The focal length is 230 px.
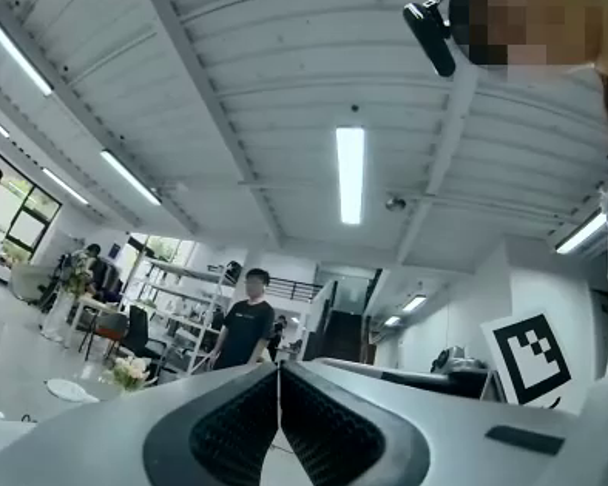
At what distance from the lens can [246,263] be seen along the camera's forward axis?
603.2 cm

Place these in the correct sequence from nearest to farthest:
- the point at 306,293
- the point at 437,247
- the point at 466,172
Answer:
the point at 466,172 → the point at 437,247 → the point at 306,293

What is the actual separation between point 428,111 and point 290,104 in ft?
5.66

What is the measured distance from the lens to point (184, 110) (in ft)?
10.01

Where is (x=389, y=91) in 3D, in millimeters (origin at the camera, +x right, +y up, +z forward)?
(1018, 1750, 2360)

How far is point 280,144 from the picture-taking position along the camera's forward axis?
11.282 feet

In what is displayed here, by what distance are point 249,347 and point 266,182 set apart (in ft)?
9.05

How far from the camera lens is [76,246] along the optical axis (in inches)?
240.07

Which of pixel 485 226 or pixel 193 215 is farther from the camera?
pixel 193 215

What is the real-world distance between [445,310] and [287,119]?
259.00 inches

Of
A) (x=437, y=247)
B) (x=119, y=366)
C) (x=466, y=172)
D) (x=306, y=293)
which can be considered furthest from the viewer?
(x=306, y=293)

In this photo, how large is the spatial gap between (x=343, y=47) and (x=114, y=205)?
778.9 cm

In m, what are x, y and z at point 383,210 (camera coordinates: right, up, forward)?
(1.536, 0.623, 4.366)

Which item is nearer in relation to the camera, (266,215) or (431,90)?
(431,90)

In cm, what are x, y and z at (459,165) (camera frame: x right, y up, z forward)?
(229.9, 112.9, 303.2)

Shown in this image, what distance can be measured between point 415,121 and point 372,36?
1.17 m

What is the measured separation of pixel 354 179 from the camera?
9.508 feet

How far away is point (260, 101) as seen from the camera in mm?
2792

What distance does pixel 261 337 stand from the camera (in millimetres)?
2611

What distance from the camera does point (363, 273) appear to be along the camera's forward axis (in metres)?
8.34

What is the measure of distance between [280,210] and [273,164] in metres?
1.45

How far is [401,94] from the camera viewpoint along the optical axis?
7.730 feet

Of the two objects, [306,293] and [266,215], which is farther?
[306,293]
